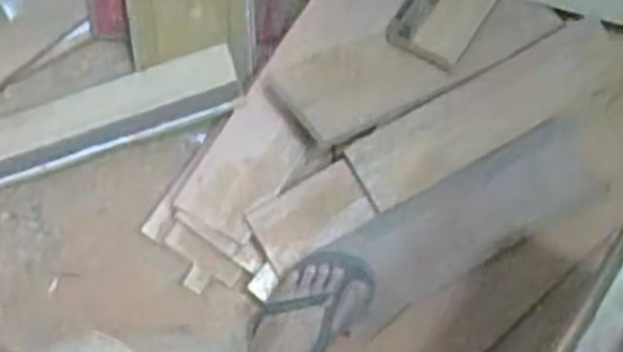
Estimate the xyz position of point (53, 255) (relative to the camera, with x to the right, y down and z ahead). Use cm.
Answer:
(-38.9, 12.1, 138.1)

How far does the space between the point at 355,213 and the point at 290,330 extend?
187 millimetres

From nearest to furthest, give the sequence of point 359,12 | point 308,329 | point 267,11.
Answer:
point 308,329 → point 359,12 → point 267,11

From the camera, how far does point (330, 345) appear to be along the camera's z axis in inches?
49.44

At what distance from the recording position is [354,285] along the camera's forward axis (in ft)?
4.05

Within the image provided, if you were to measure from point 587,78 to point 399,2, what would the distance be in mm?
299

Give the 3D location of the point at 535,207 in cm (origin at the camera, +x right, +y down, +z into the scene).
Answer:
(32.0, 4.5, 127.7)

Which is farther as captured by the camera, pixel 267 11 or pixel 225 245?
pixel 267 11

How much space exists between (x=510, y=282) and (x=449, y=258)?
94mm

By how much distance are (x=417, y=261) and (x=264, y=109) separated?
317 mm

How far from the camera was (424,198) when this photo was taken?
4.162 feet

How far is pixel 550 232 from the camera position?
4.179ft

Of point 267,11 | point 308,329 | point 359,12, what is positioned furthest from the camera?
point 267,11

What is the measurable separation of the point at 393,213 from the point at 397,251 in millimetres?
57

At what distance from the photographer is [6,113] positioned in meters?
1.47

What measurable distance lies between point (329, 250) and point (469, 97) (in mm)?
302

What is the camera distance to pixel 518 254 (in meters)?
1.28

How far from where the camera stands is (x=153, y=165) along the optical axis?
4.722ft

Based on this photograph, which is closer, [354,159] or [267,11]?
[354,159]

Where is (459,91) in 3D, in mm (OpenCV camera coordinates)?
(215, -123, 1307)

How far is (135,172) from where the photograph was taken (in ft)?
4.73

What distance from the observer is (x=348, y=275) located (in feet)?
4.09

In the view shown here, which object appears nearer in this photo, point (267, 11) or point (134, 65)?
point (134, 65)
